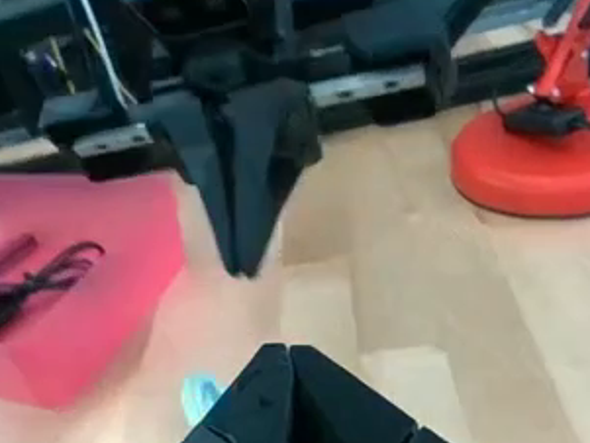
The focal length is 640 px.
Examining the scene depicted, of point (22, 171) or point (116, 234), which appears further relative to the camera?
point (22, 171)

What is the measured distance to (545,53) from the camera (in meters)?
0.47

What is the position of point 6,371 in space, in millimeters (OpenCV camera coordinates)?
(-176, 91, 364)

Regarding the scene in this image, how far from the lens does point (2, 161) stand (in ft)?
2.50

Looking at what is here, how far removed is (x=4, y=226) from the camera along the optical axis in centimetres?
59.2

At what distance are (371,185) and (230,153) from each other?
0.28 meters

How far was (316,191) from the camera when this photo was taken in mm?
551

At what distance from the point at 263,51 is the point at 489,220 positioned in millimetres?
243

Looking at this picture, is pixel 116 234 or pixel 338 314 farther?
pixel 116 234

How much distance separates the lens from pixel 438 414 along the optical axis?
1.083 feet

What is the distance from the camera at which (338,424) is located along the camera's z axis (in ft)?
0.25

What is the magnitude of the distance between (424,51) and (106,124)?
0.488 ft

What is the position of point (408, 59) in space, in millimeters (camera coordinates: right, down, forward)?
(47, -68, 282)

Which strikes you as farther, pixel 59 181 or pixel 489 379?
pixel 59 181

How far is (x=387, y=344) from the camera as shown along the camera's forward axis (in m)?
0.38

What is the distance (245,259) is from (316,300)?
0.17 metres

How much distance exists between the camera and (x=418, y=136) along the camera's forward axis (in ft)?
1.95

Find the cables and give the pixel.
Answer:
(6, 293)
